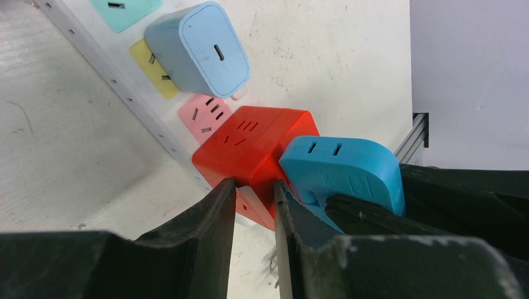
Would getting the plug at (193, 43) to the socket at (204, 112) involve moving it closer to the camera or farther from the camera? farther
Would the plug be to the right of the fingers in this picture? Return a boolean. false
So, are my fingers currently left of the socket? Return a boolean. false
Would the fingertips overshoot the red adapter if the gripper advanced 3 cm? Return a boolean. true
In the image, should the plug move up or down to reach the red adapter? down
As the frame is displayed, does the socket sit down or up from the plug? down
